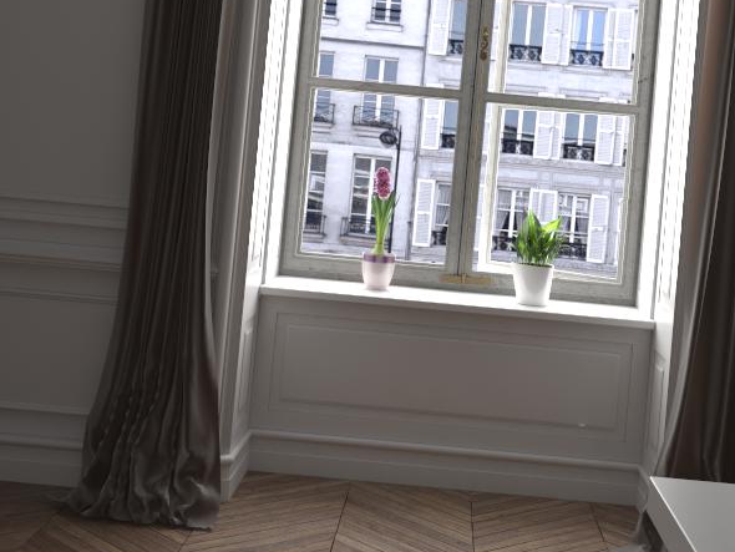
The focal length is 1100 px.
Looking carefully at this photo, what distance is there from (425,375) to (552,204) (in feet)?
10.9

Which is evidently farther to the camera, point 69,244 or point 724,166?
point 69,244

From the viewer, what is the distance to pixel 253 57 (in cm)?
376

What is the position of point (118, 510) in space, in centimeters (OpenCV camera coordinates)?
(-78, 72, 367)

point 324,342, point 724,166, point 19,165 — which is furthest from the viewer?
point 324,342

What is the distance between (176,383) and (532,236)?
1433 millimetres

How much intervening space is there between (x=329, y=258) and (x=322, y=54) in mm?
3023

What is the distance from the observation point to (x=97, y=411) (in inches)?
151

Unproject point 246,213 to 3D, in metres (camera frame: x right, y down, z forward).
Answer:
(-0.42, -0.22, 3.84)

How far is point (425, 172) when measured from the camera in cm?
731

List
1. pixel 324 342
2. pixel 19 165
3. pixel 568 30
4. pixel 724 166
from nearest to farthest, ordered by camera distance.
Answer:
1. pixel 724 166
2. pixel 19 165
3. pixel 324 342
4. pixel 568 30

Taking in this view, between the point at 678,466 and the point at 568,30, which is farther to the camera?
the point at 568,30

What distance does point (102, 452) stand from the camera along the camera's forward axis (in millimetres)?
3790

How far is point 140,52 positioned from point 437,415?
5.65 feet

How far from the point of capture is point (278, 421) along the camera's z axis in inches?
169

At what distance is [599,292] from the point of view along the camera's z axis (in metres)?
4.45

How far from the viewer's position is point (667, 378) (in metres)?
3.83

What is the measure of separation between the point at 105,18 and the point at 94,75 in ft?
0.67

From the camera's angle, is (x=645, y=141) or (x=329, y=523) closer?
(x=329, y=523)

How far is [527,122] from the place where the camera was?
7.22 m

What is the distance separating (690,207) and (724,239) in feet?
0.50

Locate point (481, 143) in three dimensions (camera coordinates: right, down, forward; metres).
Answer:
(0.46, -0.53, 4.42)

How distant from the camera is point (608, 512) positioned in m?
4.11
